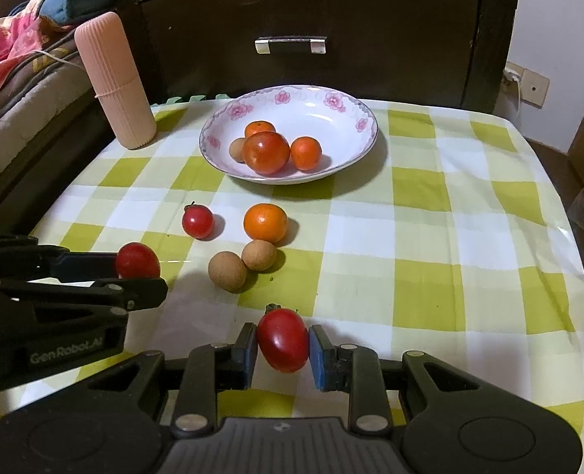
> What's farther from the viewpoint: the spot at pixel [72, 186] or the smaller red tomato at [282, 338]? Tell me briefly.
The spot at pixel [72, 186] sits farther back.
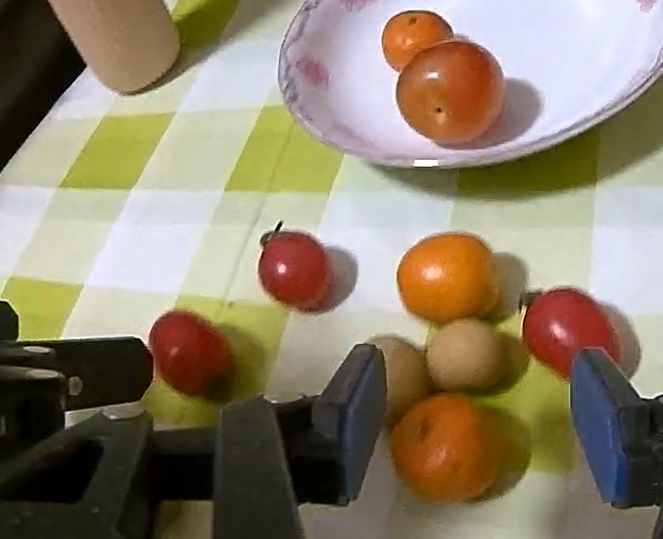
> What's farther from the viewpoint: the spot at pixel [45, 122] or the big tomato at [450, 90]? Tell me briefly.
The spot at pixel [45, 122] sits farther back.
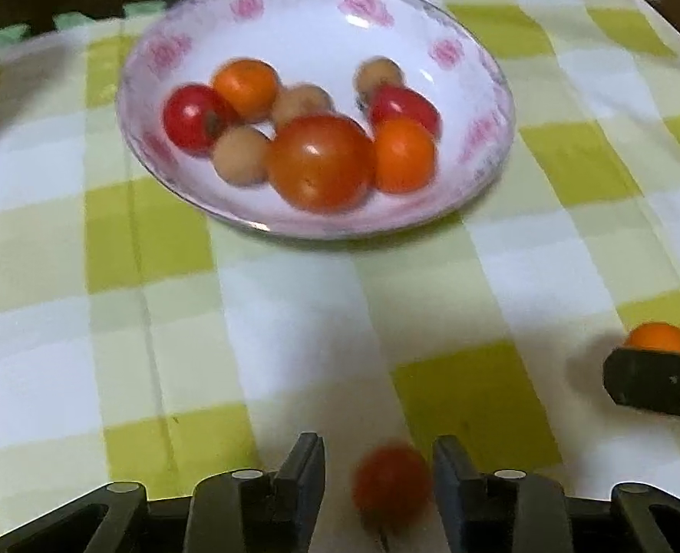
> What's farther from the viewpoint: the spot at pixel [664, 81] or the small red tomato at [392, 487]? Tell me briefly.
The spot at pixel [664, 81] sits farther back.
